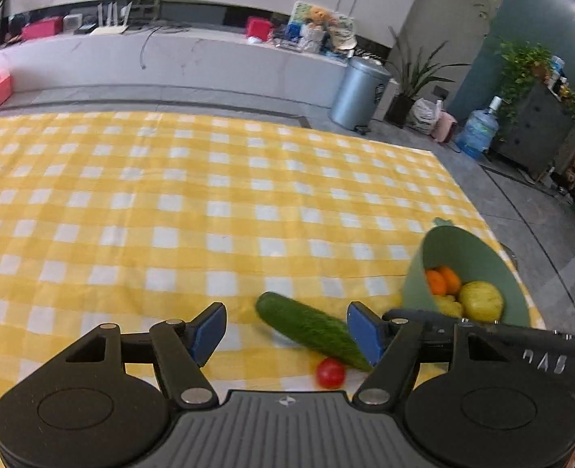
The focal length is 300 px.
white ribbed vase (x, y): Not found
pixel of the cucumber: column 312, row 330
